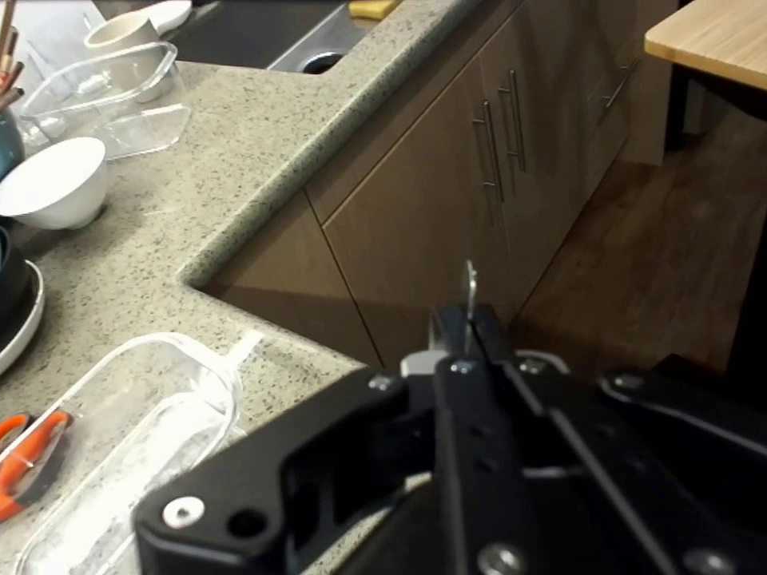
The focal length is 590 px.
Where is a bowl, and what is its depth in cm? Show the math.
Location: (50, 194)
Edges: (0, 183), (105, 183)
Size in pixels = 105 - 0 = 105 px
Real size ≈ 11.6 cm
Depth = focal length × real size / size in pixels = 590 × 11.6 / 105 = 65.2 cm
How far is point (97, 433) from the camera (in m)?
0.434
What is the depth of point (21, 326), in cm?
50.5
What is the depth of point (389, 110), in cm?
73.8
